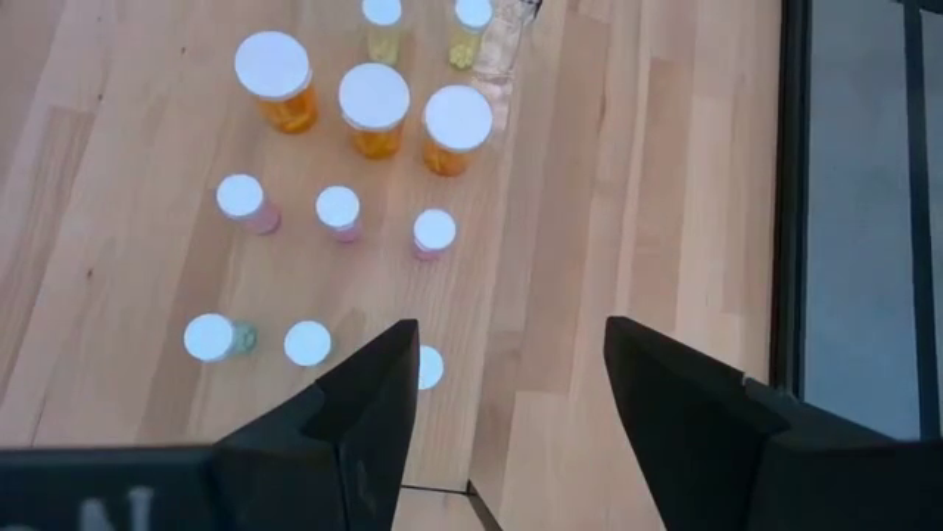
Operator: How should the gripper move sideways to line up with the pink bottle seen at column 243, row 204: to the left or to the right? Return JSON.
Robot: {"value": "left"}
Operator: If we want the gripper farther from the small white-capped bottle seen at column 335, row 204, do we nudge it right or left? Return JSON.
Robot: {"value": "right"}
